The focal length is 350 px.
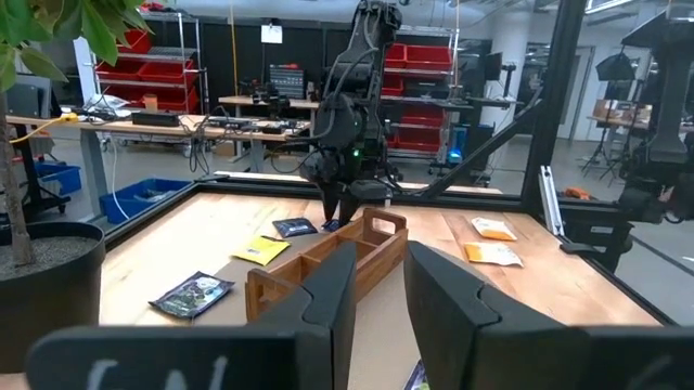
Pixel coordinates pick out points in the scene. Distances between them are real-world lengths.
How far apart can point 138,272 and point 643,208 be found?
95.4 centimetres

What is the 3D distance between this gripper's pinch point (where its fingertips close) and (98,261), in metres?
0.328

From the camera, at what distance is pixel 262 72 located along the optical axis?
4518mm

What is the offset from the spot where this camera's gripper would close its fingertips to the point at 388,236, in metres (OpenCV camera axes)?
(0.048, 0.039, 0.421)

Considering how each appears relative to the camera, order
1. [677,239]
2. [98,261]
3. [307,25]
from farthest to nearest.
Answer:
[307,25], [677,239], [98,261]

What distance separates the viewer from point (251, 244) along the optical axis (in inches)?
21.05

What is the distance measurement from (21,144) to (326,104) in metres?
2.888

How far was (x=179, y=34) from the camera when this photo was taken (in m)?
4.422

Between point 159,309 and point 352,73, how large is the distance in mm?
423

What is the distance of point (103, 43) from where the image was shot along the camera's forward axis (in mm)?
263

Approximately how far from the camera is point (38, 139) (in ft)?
8.320

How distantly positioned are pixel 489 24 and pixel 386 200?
14.165 feet

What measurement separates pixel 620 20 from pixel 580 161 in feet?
5.364

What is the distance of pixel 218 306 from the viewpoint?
399 mm

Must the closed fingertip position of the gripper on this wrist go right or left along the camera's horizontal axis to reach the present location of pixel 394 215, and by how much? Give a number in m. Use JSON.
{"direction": "right", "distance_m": 0.055}

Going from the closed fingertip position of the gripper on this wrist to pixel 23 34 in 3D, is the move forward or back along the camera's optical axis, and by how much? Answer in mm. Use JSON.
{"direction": "forward", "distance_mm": 141}

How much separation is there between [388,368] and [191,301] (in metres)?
0.230

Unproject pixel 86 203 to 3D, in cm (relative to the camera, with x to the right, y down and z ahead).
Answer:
(-214.3, 3.8, 282.5)

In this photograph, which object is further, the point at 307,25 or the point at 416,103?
the point at 307,25

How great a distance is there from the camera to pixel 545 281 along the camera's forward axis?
490mm

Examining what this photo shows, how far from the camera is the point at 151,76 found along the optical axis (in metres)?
4.142

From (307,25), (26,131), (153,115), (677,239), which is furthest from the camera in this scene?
(307,25)

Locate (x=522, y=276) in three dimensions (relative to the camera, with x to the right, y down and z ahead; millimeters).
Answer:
(246, 112, 500)

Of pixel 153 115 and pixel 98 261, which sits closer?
pixel 98 261

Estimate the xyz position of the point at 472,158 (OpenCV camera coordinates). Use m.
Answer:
(0.254, -0.083, 0.729)

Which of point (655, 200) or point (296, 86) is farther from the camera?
point (296, 86)

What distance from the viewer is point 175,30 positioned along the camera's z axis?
442.4 cm
